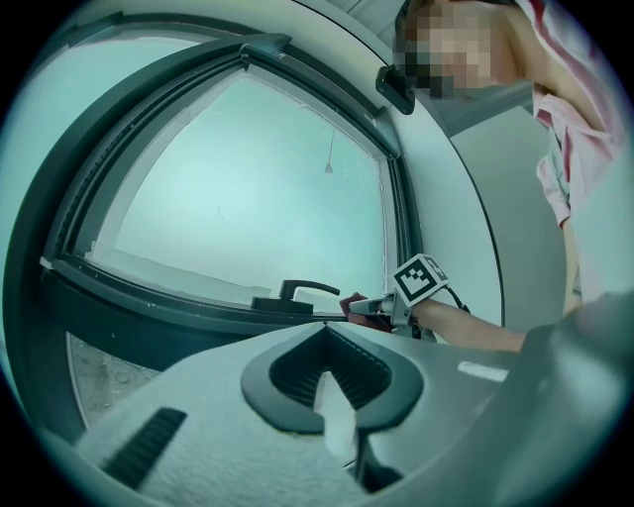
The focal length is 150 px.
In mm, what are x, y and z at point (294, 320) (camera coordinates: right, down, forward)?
(-42, 118, 239)

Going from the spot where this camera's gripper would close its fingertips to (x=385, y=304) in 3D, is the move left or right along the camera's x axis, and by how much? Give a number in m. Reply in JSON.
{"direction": "right", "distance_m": 0.111}

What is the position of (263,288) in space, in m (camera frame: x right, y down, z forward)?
(-0.110, 0.073, 0.275)

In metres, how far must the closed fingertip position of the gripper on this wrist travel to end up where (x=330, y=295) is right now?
0.27

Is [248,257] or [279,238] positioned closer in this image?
[248,257]

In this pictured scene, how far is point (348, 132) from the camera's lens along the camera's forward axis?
0.57 metres

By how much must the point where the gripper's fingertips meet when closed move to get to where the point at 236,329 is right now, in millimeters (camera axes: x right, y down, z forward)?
(-117, 49, 58)

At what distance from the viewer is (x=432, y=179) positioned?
1.783ft

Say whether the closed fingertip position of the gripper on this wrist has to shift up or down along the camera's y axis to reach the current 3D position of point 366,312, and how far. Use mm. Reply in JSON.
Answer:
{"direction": "down", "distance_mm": 69}

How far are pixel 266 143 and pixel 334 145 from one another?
284 mm

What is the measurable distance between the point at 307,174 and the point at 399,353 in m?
0.44

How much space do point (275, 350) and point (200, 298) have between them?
0.678 feet

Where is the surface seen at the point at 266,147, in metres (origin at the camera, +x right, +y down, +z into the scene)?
(-0.140, -0.277, 0.340)

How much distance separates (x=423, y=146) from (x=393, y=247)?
607mm

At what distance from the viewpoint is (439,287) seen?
7.31 inches

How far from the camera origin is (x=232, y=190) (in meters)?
0.28

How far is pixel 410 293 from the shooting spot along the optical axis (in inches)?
8.31

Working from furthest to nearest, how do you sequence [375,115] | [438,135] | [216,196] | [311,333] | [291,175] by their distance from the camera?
[375,115]
[438,135]
[291,175]
[216,196]
[311,333]

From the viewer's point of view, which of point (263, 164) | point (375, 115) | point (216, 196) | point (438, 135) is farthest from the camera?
point (375, 115)

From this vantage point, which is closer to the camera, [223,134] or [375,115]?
[223,134]

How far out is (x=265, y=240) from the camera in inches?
11.78

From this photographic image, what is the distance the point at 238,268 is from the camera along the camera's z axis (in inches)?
10.12

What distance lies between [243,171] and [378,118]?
3.976 feet

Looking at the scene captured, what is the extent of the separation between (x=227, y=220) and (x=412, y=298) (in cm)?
35.5

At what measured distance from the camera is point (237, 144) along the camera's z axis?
0.962 feet

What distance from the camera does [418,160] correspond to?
0.61 meters

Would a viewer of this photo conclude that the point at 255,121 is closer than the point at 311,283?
No
